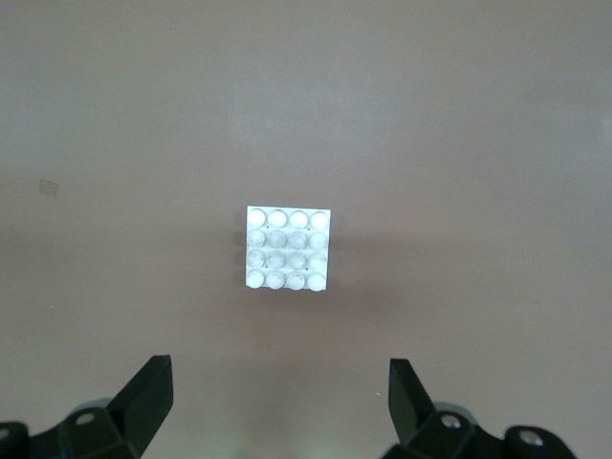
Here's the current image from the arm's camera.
Does point 344,423 fall at a range of less than 40 centimetres from the camera? Answer yes or no.
No.

40 centimetres — is point 266,238 closer than that to the camera? Answer yes or no.
No.

Tell me the distance between the camera and point 123,201. Report lengths in centimeters. A rough figure will do. Write numbers in words.
Fifty-seven centimetres.

i need the depth for point 15,106
Report lengths in centimeters. A rough figure will do. Write numbers in words.
Fifty-five centimetres.

What depth does the camera see point 244,251 at, in centimeters? A rough figure will do. Write numbers in words.
Fifty-eight centimetres.

I need to know if point 374,135 is closer than 24 centimetres to the camera. Answer yes or no.
No.

In this picture, how far from the camera is point 301,134, in centimeters? A rough figure will do. Write numbers in words.
Fifty-five centimetres.

distance point 301,134 and point 15,106
Report lengths in centimeters. A rough figure will do. Write numbers in words.
Forty-three centimetres.

